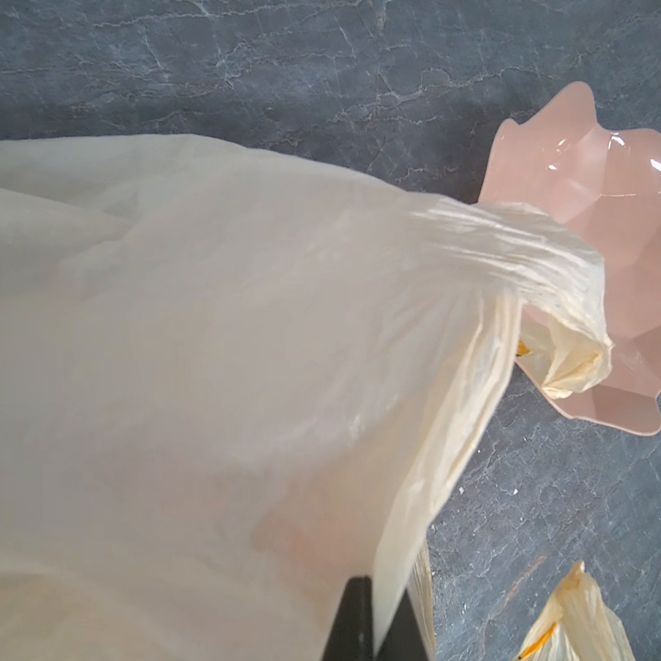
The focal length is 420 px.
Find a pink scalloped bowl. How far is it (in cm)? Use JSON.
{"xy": [587, 173], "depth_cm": 37.5}
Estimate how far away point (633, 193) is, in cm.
38.3
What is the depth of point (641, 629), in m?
0.387
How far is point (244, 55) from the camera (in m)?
0.289
